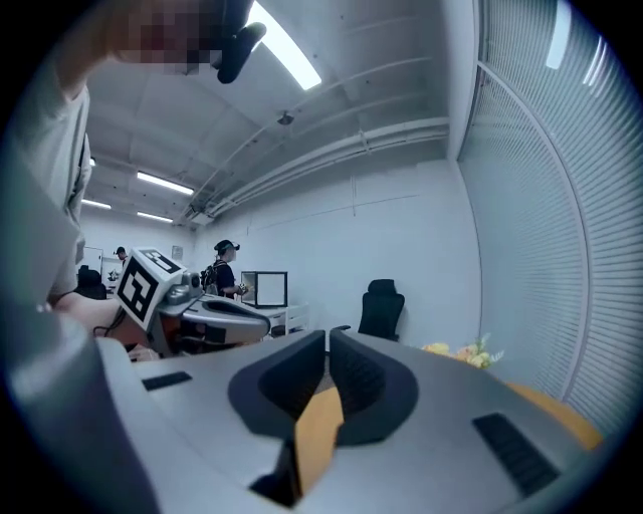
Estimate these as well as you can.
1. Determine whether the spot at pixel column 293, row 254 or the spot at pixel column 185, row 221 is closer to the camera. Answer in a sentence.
Depth-wise, of the spot at pixel column 293, row 254 and the spot at pixel column 185, row 221, the nearer is the spot at pixel column 293, row 254.
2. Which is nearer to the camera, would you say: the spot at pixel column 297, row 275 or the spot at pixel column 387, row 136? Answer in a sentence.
Looking at the spot at pixel column 297, row 275 and the spot at pixel column 387, row 136, the camera sits closer to the spot at pixel column 387, row 136.
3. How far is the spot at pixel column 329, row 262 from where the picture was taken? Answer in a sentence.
The spot at pixel column 329, row 262 is at a depth of 2.2 m.
